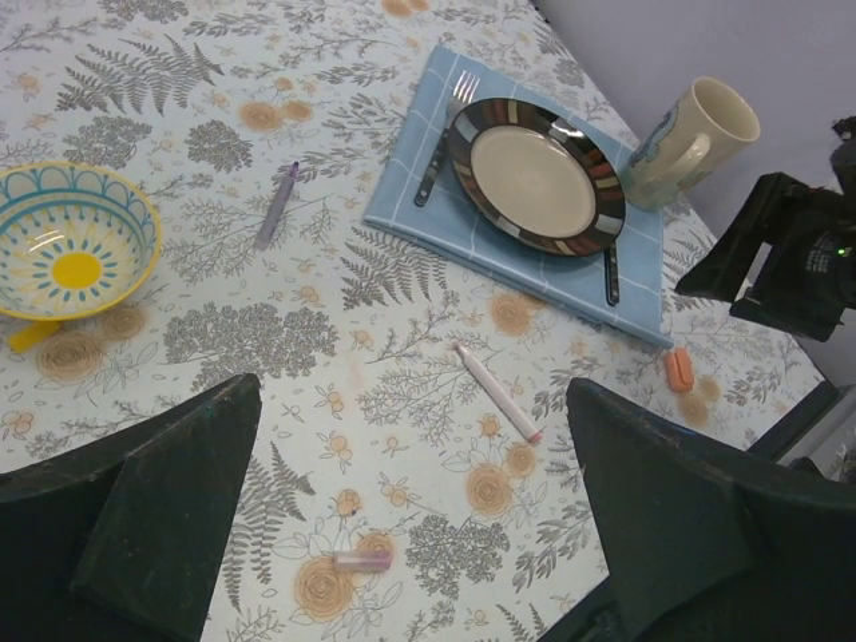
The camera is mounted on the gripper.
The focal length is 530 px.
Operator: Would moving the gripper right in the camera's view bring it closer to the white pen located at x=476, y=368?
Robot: Yes.
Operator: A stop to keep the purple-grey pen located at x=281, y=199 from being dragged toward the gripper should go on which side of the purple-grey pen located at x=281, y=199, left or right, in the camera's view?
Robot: Right.
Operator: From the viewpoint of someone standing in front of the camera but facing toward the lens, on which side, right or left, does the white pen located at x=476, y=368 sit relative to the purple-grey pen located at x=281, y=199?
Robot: Left.
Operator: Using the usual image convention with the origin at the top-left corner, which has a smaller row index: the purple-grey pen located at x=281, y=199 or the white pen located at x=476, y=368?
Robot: The purple-grey pen.
